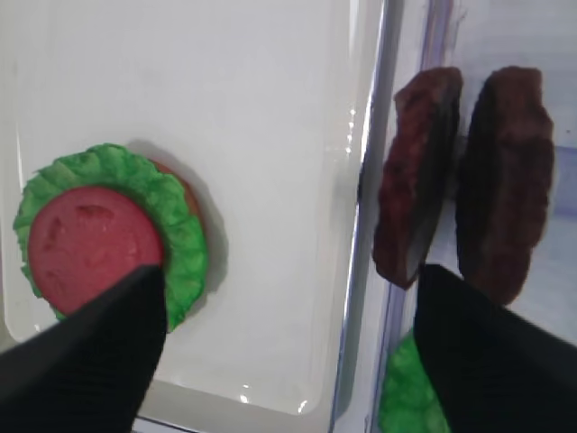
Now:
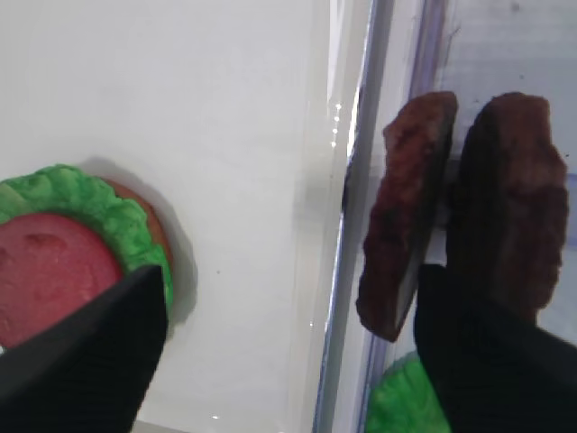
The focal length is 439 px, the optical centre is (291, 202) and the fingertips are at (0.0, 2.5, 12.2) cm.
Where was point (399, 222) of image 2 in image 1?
[407, 172]
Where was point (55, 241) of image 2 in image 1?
[103, 212]
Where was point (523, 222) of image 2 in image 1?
[515, 167]
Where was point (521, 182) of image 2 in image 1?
[512, 134]
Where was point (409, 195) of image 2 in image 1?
[416, 149]
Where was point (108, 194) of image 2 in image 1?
[150, 169]
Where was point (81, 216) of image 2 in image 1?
[126, 189]
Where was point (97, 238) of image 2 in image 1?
[141, 210]
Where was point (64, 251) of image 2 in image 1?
[111, 221]
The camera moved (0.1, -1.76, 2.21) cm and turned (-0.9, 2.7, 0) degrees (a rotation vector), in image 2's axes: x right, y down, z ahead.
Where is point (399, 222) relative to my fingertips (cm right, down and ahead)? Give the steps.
Same point in image 1: (407, 172)
Lens distortion: small
With the camera's turn undone = (407, 172) rotated by (0.9, -2.7, 0) degrees = (385, 165)
Parallax in y = 165 - 222 = -57 px
Pixels from centre = 165 - 202 = -37 px
Depth = (focal length · move down - pixels from centre · move ahead) / parallax = (439 · (-1.76) - (-37) · 2.21) / (-57) = (-772.64 - (-81.77)) / (-57) = -690.87 / (-57) = 12.1 cm
Right of the camera = (x - centre x) · depth / focal length = (399 - 291) · 12.1 / 439 = 3.0 cm
Down from the camera = (y - centre y) · depth / focal length = (222 - 202) · 12.1 / 439 = 0.6 cm
From the fingertips = (right, down, depth) - fingertips = (3.0, 0.6, 12.1) - (0.0, 2.5, 12.2) = (3.0, -1.9, -0.1) cm
Would the fingertips close on that exact spot? no
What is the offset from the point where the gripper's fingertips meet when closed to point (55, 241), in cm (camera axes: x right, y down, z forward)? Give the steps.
Same point in image 1: (103, 212)
Lens distortion: small
With the camera's turn undone = (103, 212) rotated by (0.9, -2.7, 0) degrees = (78, 205)
Parallax in y = 205 - 241 = -36 px
Pixels from centre = 205 - 202 = 3 px
Depth = (focal length · move down - pixels from centre · move ahead) / parallax = (439 · (-1.76) - 3 · 2.21) / (-36) = (-772.64 - 6.63) / (-36) = -779.27 / (-36) = 21.6 cm
Right of the camera ≈ -11.4 cm
Down from the camera ≈ 1.9 cm
From the fingertips = (right, down, depth) - fingertips = (-11.4, 1.9, 21.6) - (0.0, 2.5, 12.2) = (-11.4, -0.6, 9.4) cm
Would the fingertips close on that exact spot? no
